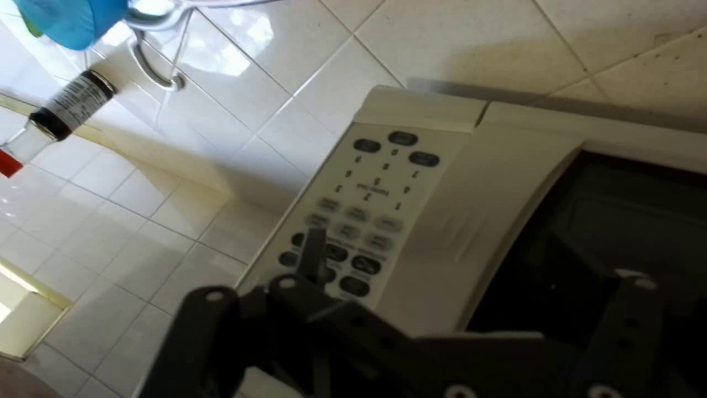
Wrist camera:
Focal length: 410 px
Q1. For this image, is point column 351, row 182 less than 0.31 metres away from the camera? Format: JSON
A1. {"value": true}

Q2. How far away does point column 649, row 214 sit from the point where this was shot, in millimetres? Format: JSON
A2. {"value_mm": 191}

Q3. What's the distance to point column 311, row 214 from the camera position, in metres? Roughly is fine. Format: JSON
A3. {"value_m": 0.22}

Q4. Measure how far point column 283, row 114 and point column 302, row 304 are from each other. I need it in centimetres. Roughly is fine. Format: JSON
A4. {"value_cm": 32}

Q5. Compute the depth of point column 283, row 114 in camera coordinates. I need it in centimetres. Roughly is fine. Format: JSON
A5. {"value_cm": 40}

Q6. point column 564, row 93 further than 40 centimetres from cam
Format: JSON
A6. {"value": false}

